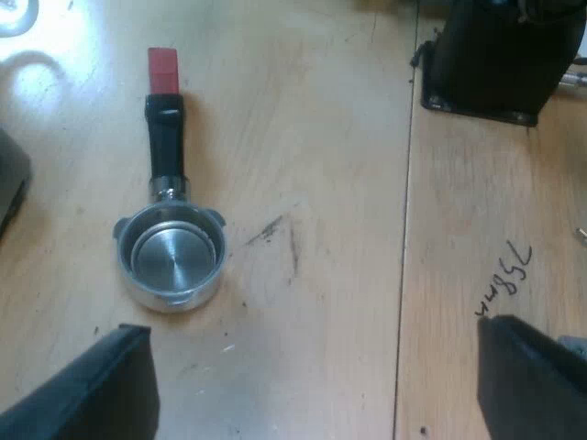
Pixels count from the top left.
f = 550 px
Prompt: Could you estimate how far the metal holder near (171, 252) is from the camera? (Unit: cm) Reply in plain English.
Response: The estimated depth of the metal holder near (171, 252) from the camera is 32.6 cm.

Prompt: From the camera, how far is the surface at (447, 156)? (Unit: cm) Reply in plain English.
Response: From the lens, the surface at (447, 156) is about 42.3 cm away.

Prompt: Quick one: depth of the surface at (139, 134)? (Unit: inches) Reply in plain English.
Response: The surface at (139, 134) has a depth from the camera of 15.9 in.

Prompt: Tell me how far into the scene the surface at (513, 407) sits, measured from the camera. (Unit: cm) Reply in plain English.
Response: The camera is separated from the surface at (513, 407) by 10.5 cm.

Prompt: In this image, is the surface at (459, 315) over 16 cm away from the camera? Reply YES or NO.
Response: YES

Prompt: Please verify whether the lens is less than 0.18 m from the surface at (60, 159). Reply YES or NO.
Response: NO

